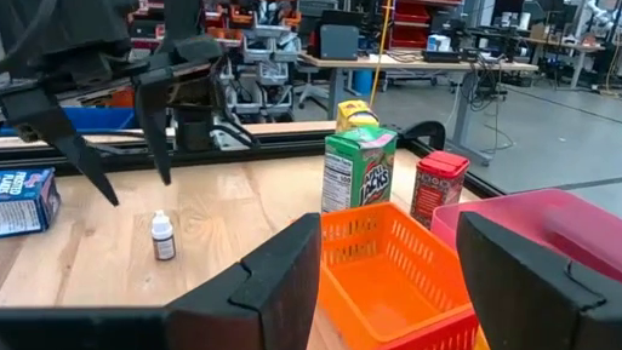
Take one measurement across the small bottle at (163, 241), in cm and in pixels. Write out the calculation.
Actual span ~ 4.6 cm
Edges: (159, 211), (166, 259)
Span in pixels = sqrt((166 - 159)**2 + (259 - 211)**2) = 49 px
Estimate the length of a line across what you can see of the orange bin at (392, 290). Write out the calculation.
Actual span ~ 11.3 cm
Edges: (324, 308), (434, 237)
Span in pixels = sqrt((434 - 324)**2 + (308 - 237)**2) = 131 px
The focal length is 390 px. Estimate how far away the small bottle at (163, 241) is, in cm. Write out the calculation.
Distance = focal length * actual span / span in pixels = 390 * 4.6 / 49 = 36.6 cm
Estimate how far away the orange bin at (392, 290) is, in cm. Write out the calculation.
Distance = focal length * actual span / span in pixels = 390 * 11.3 / 131 = 33.6 cm
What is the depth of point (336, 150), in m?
0.377
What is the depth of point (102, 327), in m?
0.035
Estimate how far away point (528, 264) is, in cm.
7.2
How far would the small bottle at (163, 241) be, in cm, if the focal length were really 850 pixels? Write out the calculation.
Distance = focal length * actual span / span in pixels = 850 * 4.6 / 49 = 79.8 cm
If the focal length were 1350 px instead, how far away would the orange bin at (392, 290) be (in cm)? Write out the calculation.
Distance = focal length * actual span / span in pixels = 1350 * 11.3 / 131 = 116.5 cm
